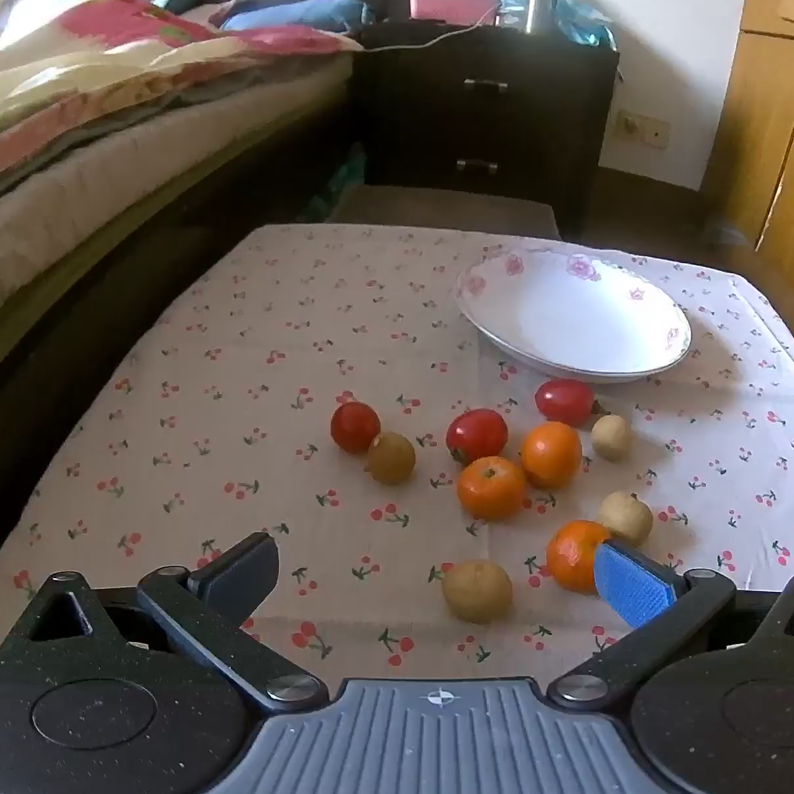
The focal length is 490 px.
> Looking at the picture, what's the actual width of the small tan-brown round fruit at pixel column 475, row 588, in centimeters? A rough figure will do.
Close to 3 cm.
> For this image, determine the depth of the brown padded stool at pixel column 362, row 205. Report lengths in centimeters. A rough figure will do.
I'd say 57 cm.
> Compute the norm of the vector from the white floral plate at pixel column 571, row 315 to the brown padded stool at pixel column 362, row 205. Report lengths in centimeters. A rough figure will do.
It comes to 33 cm.
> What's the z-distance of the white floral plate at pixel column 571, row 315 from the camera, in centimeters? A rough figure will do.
Its depth is about 39 cm.
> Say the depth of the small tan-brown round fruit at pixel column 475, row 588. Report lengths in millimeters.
Close to 206 mm.
